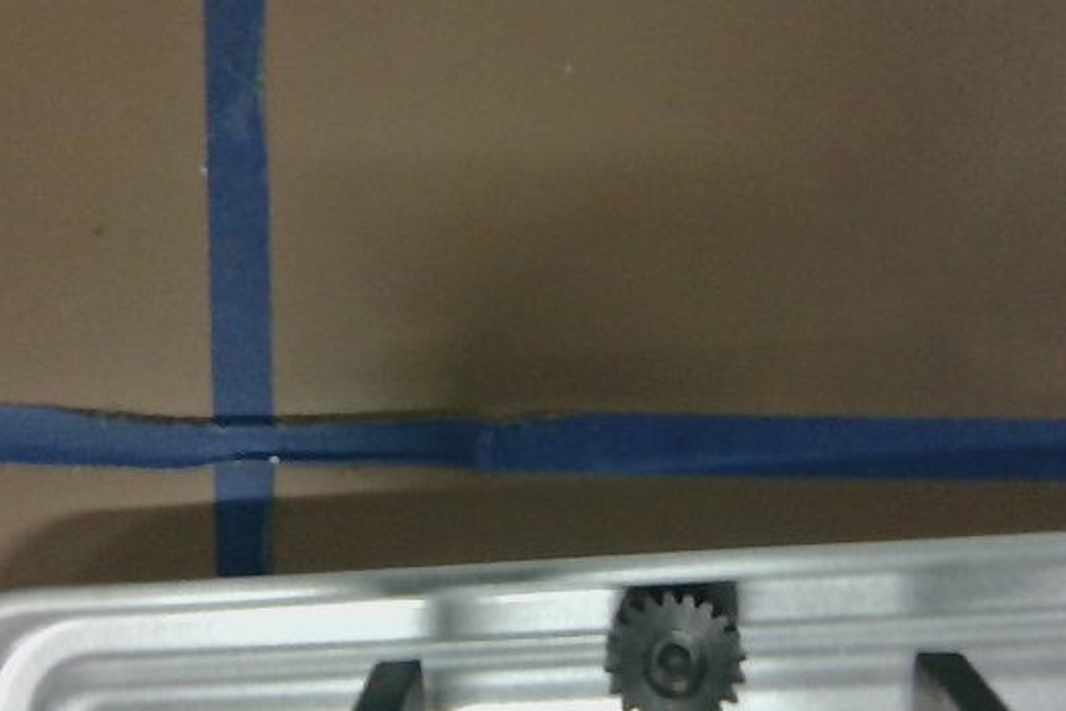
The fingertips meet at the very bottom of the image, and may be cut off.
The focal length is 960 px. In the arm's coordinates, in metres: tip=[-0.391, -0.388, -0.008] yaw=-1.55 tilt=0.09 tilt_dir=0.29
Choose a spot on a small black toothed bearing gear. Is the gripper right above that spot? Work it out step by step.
Small black toothed bearing gear: pixel (674, 646)
Going straight down, the gripper lands at: (664, 693)
Gap right in the picture ≈ 0.001 m
Gap up in the picture ≈ 0.012 m
Picture right, in the arm's axes = (cos(yaw), sin(yaw)) = (cos(-1.55), sin(-1.55)) = (0.021, -1.000)
Picture up, in the arm's axes = (-sin(yaw), cos(yaw)) = (1.000, 0.021)
Move = gap right · picture right + gap up · picture up = 0.001 · (0.021, -1.000) + 0.012 · (1.000, 0.021) = (0.012, -0.001) m
New position = tip + move = (-0.391, -0.388) + (0.012, -0.001) = (-0.379, -0.389) m
Distance to move = √(0.012² + (-0.001)²) = 0.012 m
Lined up (within 0.02 m)? 0.012 < 0.02, so yes
